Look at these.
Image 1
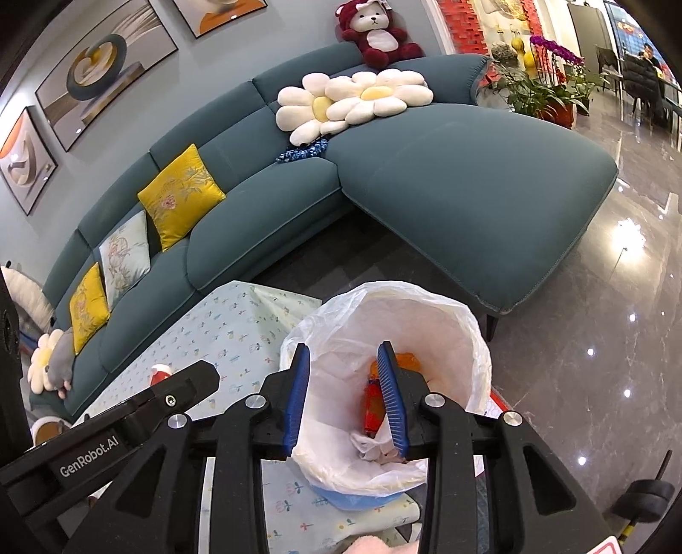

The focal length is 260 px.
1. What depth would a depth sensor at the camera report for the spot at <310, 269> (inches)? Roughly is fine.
47
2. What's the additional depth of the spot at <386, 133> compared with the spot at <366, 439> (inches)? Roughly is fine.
18
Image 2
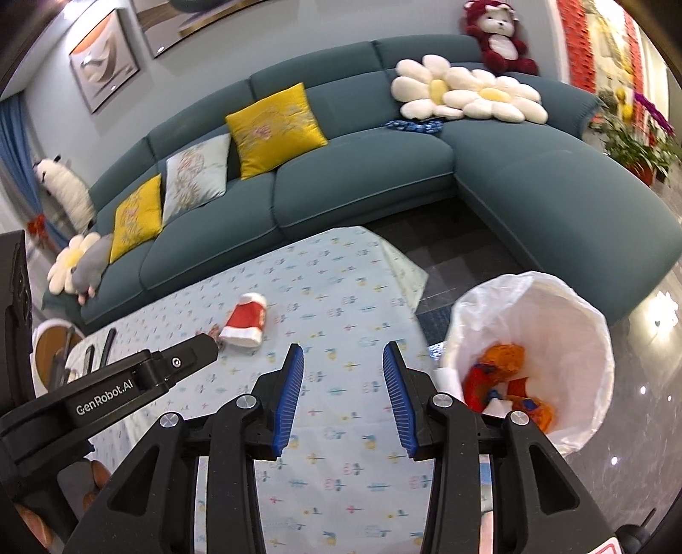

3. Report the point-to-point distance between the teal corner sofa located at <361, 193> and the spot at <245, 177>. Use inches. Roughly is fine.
24
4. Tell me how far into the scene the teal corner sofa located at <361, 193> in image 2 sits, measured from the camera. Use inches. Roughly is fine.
34
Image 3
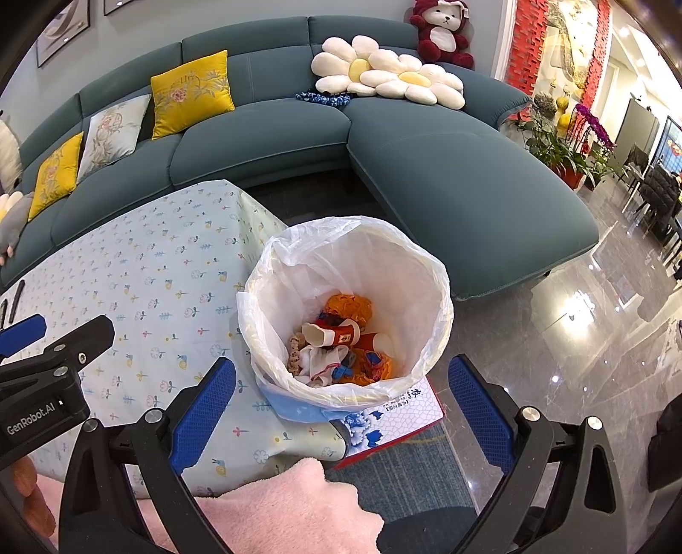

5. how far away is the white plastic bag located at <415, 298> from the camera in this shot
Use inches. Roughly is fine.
15
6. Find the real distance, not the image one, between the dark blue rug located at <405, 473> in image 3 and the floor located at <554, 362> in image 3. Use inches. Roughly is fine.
26
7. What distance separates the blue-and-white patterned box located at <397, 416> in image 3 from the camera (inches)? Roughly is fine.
18
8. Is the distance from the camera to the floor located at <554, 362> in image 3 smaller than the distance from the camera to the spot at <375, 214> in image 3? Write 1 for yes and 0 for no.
1
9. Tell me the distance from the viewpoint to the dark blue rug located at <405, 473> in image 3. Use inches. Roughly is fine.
22
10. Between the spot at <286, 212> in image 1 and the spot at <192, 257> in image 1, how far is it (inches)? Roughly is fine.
16
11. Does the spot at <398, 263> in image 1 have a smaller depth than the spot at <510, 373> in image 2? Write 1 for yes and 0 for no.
0
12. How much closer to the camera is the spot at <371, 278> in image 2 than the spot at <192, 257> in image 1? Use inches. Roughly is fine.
19
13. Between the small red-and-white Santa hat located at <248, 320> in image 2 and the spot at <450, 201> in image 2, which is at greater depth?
spot at <450, 201> in image 2
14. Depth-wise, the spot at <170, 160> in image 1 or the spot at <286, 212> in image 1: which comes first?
spot at <286, 212> in image 1
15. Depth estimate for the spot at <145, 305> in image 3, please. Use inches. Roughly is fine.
13
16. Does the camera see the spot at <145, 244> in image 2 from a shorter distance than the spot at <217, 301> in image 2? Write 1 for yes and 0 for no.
0
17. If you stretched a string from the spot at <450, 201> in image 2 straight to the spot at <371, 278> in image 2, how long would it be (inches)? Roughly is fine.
38
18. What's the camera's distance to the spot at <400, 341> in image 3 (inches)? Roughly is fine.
17
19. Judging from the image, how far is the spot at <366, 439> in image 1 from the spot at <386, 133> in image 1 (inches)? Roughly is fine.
37
